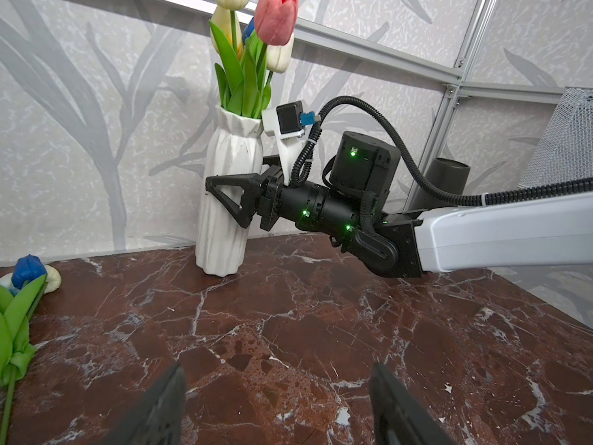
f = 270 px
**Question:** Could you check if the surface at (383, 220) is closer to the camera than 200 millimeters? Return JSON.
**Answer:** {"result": false}

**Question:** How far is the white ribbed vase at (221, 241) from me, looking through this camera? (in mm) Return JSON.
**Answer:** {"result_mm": 410}

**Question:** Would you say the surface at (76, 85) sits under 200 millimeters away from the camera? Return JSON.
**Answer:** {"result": false}

